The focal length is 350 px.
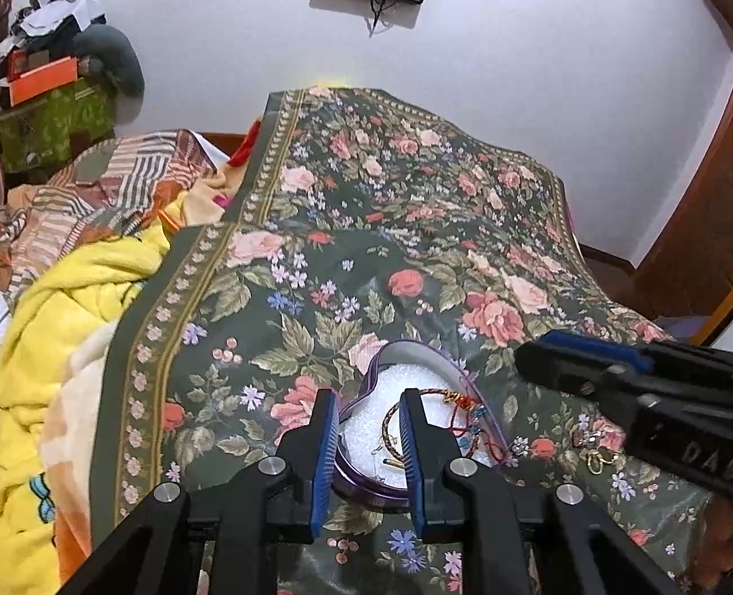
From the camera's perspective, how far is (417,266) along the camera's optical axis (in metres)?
0.282

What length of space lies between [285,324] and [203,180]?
0.395 metres

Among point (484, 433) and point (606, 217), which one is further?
point (606, 217)

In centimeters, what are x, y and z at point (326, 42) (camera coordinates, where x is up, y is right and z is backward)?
(96.1, -15.3, -105.6)

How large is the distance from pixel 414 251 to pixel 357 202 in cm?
22.4

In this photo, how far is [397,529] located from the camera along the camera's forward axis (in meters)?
0.151

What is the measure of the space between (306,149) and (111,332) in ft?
1.287

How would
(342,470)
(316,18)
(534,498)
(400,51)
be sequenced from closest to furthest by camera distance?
1. (534,498)
2. (342,470)
3. (316,18)
4. (400,51)

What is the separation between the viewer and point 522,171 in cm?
72.0

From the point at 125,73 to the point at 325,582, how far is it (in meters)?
1.568

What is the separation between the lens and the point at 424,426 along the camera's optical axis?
0.094m

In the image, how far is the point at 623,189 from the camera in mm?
1502

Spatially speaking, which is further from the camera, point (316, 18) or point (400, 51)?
point (400, 51)

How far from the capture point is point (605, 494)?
0.611 ft

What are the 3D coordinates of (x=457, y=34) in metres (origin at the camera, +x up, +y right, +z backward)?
(1.021, 0.341, -1.039)

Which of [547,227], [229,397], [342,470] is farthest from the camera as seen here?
[547,227]

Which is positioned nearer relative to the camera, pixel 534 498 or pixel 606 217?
pixel 534 498

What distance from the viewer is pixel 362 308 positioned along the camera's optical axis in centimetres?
25.2

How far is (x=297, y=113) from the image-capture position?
1.737 ft

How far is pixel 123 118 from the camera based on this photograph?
3.685 feet

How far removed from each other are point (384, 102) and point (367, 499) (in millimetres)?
733

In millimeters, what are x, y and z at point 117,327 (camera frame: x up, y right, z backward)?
(-18, -173, -197)

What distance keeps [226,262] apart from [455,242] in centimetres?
20.8
